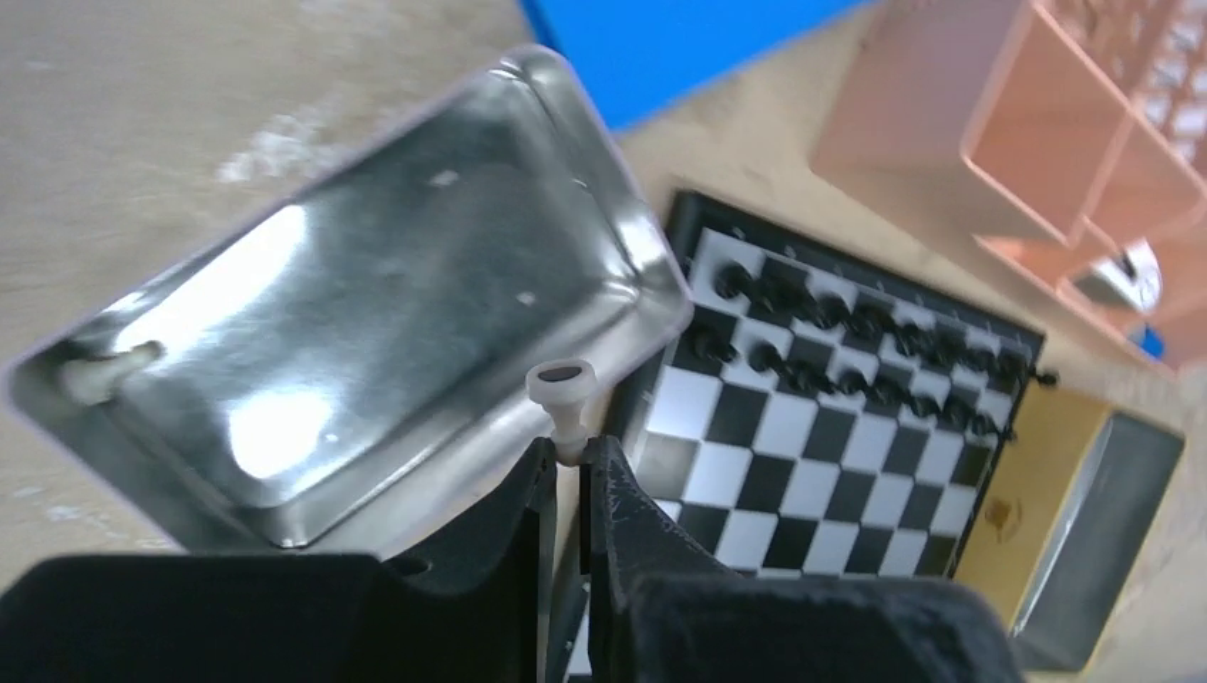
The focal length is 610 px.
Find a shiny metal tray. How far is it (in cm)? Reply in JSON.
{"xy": [463, 262], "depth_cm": 24.7}
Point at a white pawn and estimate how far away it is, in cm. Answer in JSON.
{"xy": [564, 383], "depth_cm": 13.2}
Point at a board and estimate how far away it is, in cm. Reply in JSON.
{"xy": [810, 423], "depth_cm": 32.1}
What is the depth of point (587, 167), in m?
0.248
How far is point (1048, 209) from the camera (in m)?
0.272
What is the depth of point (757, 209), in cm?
29.8
